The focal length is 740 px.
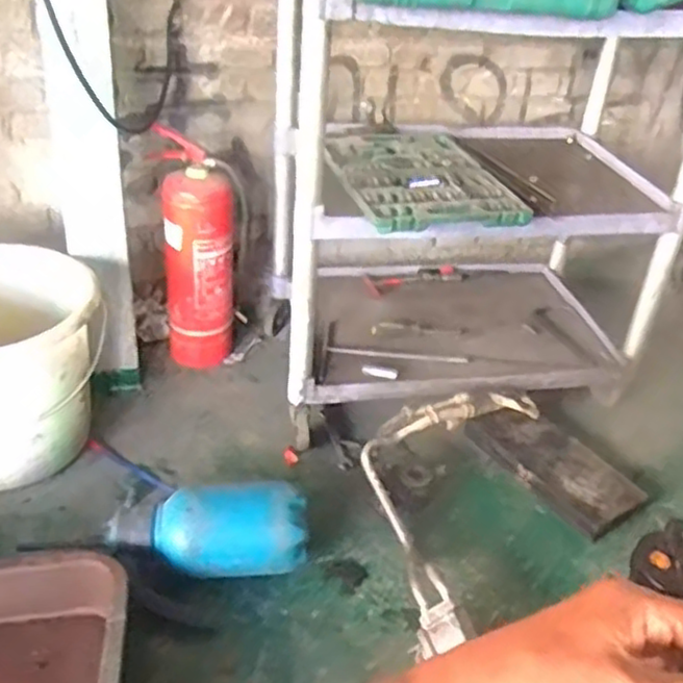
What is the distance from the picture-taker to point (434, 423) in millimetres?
1283

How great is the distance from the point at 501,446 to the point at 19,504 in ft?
2.679

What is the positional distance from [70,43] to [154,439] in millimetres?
677

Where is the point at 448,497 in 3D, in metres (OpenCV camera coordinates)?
(0.182, 0.264, 1.267)

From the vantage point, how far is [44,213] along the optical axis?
141.3cm

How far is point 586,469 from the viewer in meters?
1.287

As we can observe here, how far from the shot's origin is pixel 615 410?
144.9cm

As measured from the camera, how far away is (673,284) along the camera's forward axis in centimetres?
164.2

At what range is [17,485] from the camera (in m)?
1.217

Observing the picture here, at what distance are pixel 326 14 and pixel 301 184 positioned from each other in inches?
10.70

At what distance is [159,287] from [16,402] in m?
0.483

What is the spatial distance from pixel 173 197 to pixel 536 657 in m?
1.157

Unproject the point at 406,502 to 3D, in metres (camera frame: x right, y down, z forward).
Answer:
(0.109, 0.268, 1.248)

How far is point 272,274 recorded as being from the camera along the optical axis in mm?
1601

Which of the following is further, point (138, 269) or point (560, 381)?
point (138, 269)

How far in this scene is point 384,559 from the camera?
1.164 m

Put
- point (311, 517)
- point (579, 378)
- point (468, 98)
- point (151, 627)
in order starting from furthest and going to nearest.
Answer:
point (468, 98)
point (579, 378)
point (311, 517)
point (151, 627)

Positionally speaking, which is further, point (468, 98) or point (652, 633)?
point (468, 98)

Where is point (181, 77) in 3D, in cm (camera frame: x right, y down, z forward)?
(-29.4, -48.6, 134.4)

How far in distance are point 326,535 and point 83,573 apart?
0.397 metres

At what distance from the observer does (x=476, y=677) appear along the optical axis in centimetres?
32.2

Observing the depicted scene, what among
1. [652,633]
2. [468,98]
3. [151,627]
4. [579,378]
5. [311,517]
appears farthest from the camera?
[468,98]

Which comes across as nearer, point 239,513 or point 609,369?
point 239,513
